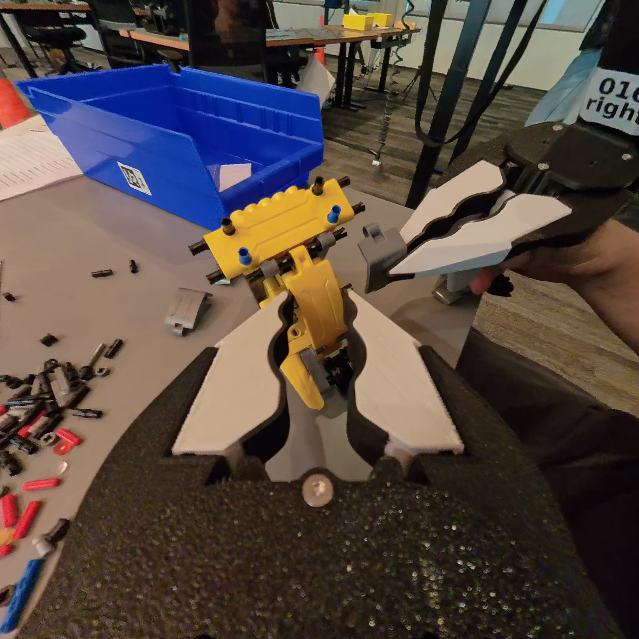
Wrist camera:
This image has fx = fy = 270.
From where the camera is, is the spot at (567, 362) the more distant one compared to the yellow brick-built model seen at (287, 221)? Write 1 for yes and 0 for no. -> 1
Is the spot at (183, 49) at less than 880 millimeters from the camera? Write 1 for yes and 0 for no. -> 0
The spot at (220, 399) and the grey table seen at (104, 235): which is further from the camera? -> The grey table seen at (104, 235) sits farther back.
Please give distance of the grey table seen at (104, 235) from the yellow brick-built model seen at (287, 221). Give it in mm. -> My estimate is 284 millimeters.
I want to know how far the spot at (324, 185) is from the camera. Give it in mm. -> It's about 138 millimeters away.
